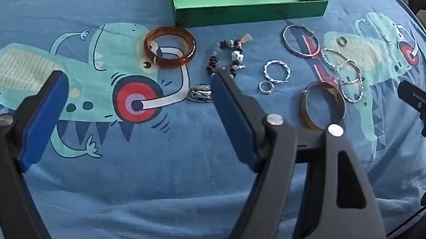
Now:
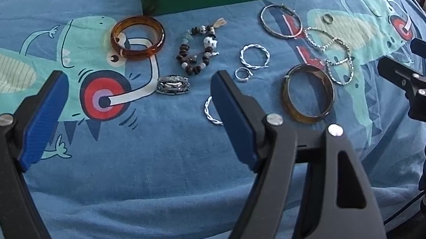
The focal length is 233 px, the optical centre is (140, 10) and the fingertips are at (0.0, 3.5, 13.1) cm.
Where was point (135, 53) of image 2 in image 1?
[166, 61]
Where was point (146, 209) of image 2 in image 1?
[175, 208]
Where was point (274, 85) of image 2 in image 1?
[294, 99]
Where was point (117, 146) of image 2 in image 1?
[149, 148]
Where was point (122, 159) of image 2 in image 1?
[153, 160]
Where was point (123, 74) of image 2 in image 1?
[155, 80]
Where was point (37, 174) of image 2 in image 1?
[64, 173]
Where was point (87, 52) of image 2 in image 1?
[120, 57]
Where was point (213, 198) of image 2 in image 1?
[237, 199]
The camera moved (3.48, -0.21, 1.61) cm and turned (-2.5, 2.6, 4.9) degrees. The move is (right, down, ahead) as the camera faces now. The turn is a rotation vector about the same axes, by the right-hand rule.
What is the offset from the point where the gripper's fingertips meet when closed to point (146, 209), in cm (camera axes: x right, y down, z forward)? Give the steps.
Match in image 1: (175, 208)
Lens distortion: too large to triangulate
Estimated depth ≈ 14.7 cm
Right of the camera ≈ 0.5 cm
Down from the camera ≈ 17.4 cm
Offset = (right, down, depth) − fingertips = (0.5, 17.4, 14.7) − (0.0, 3.5, 13.1) = (0.5, 13.9, 1.6) cm
Between the fingers? no
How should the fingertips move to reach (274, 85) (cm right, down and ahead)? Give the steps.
Match in image 1: (294, 99)
Lens distortion: too large to triangulate
Estimated depth ≈ 22.7 cm
Right of the camera ≈ 15.6 cm
Down from the camera ≈ 8.8 cm
Offset = (right, down, depth) − fingertips = (15.6, 8.8, 22.7) − (0.0, 3.5, 13.1) = (15.6, 5.3, 9.6) cm
Between the fingers? no
